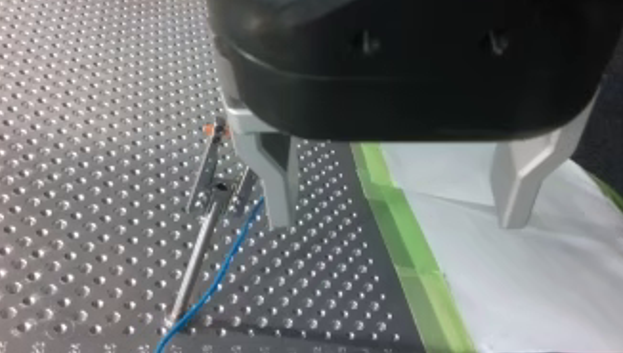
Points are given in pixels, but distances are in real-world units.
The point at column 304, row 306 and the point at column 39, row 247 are 19.2 cm apart.
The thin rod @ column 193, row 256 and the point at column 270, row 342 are 9.5 cm apart.
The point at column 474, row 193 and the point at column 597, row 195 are 25.0 cm apart.
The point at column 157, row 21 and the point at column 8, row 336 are 46.5 cm apart.
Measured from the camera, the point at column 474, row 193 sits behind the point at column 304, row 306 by 23.0 cm.
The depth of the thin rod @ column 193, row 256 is 36.3 cm.
